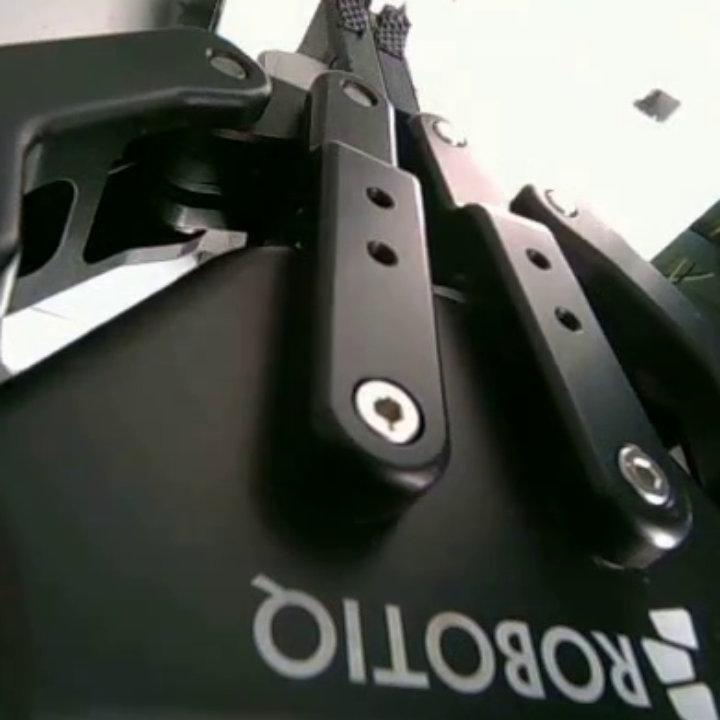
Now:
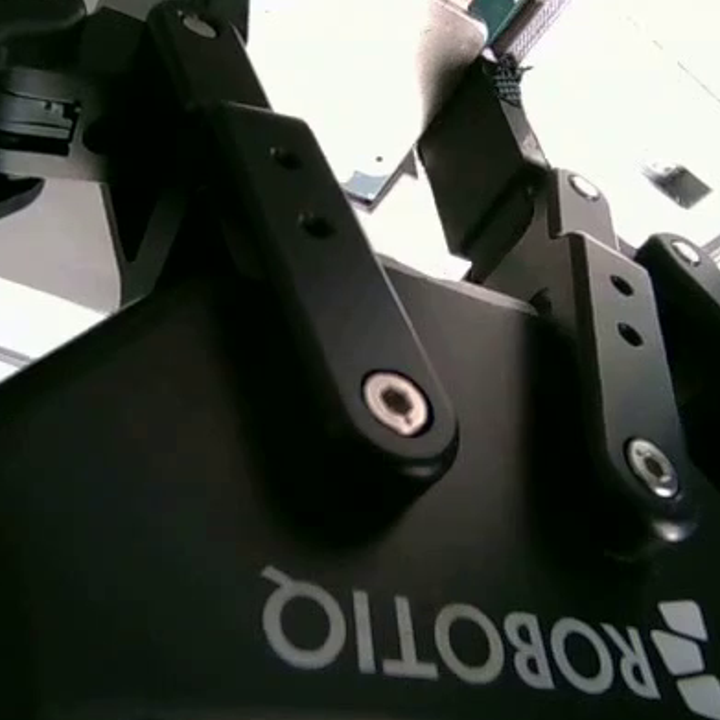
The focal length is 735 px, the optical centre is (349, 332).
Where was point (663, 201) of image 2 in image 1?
[645, 122]
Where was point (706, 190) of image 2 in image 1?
[676, 104]
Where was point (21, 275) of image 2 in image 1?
hidden
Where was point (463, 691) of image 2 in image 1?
on the gripper
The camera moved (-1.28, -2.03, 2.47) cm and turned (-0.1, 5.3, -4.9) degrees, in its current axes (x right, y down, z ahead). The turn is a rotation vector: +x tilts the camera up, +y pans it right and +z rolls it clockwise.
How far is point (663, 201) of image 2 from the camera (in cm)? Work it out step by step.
In image 1: (645, 122)
Lens distortion: small
With the camera's turn undone = (645, 122) rotated by (0.1, -5.3, 4.9) degrees = (585, 150)
Shift in x = 585 - 663 = -78 px
Pixels from centre = 585 - 349 = 236 px
Depth = (focal length × move right - pixels from centre × move ahead) / shift = (735 × (-1.28) - 236 × 2.47) / (-78) = (-940.8 - 582.92) / (-78) = -1523.72 / (-78) = 19.5 cm
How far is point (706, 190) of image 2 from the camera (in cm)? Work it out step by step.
In image 1: (676, 104)
Lens distortion: small
With the camera's turn undone = (676, 104) rotated by (0.1, -5.3, 4.9) degrees = (615, 136)
Shift in x = 615 - 706 = -91 px
Pixels from centre = 615 - 349 = 266 px
Depth = (focal length × move right - pixels from centre × move ahead) / shift = (735 × (-1.28) - 266 × 2.47) / (-91) = (-940.8 - 657.02) / (-91) = -1597.82 / (-91) = 17.6 cm
